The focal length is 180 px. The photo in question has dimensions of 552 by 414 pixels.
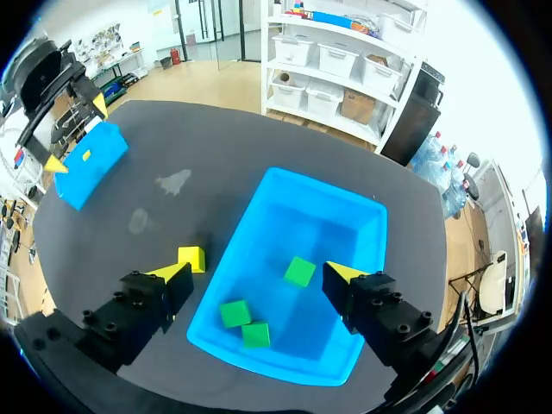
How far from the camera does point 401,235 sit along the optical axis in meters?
0.256

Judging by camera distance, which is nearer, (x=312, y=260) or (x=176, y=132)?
(x=312, y=260)

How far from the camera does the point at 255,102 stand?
5.778 feet

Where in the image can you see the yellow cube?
[191,259]

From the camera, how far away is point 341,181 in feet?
1.031

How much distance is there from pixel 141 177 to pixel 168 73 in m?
3.738

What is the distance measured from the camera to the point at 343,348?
133 millimetres

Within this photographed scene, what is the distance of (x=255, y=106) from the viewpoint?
171.8cm

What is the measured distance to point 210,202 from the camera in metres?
0.291

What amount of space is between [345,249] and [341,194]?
0.281 ft

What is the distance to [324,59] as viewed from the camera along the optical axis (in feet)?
3.090

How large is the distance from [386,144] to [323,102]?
66.3 cm

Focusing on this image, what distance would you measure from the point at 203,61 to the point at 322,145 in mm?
3919

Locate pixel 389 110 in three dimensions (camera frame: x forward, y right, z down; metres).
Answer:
(1.103, 1.020, -0.745)

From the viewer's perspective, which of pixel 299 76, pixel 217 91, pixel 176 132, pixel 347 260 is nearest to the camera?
pixel 347 260

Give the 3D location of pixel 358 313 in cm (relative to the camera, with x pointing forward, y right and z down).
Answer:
(6.3, 4.2, 5.0)

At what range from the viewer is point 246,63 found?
254.7 centimetres

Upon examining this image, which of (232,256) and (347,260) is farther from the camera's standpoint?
(347,260)
